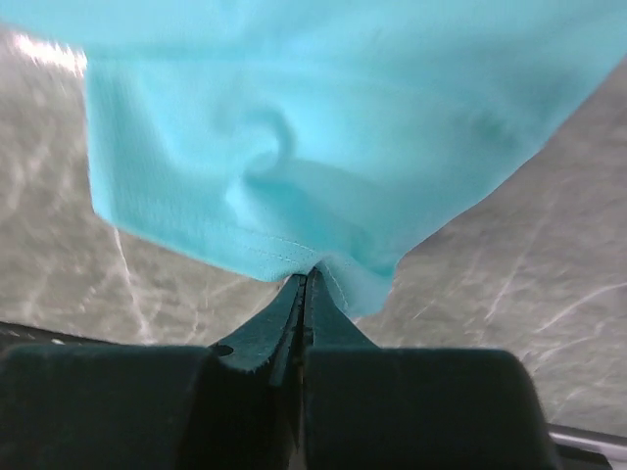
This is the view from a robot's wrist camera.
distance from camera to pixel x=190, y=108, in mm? approximately 156 millimeters
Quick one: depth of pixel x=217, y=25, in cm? approximately 14.1 centimeters
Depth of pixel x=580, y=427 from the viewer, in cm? approximately 27.3 centimeters
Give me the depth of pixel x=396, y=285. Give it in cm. approximately 20.7 centimeters
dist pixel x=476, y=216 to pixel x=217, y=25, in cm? approximately 14.0 centimeters
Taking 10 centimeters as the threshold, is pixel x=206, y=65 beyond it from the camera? yes
